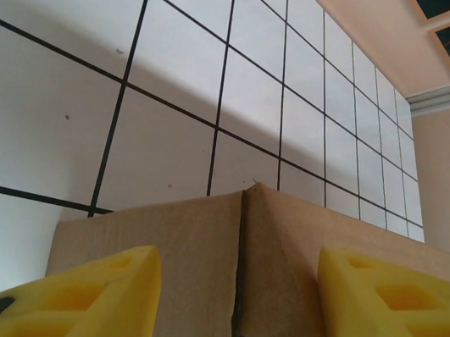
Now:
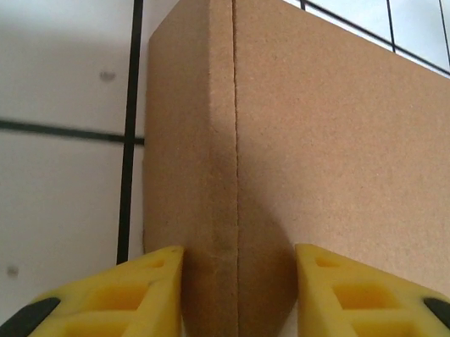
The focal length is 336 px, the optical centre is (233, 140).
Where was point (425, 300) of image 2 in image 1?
on the gripper
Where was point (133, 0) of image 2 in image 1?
[137, 22]
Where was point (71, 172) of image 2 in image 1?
[97, 86]
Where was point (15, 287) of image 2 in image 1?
[67, 123]
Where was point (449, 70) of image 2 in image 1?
[323, 110]
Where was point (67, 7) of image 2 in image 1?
[108, 17]
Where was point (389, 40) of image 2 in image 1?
[281, 80]
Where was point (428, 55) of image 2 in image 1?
[308, 97]
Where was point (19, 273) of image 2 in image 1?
[69, 119]
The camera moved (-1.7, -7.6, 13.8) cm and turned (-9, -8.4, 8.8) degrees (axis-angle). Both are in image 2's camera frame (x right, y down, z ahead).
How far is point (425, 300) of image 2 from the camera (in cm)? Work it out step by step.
Match in image 1: it moves with the camera, so can't triangulate
Depth ~ 6.4 cm
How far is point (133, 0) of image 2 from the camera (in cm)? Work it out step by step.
Match in image 1: (137, 22)
Lens distortion: small
With the camera's turn undone = (137, 22) rotated by (9, 8.4, -8.8) degrees = (163, -22)
Shift in x = 163 - 133 = 30 px
Pixels from centre = 163 - 233 = -70 px
Depth = (focal length * move right - pixels from centre * move ahead) / shift = (336 * (-1.7) - (-70) * 13.8) / 30 = (-571.2 - (-966)) / 30 = 394.8 / 30 = 13.2 cm
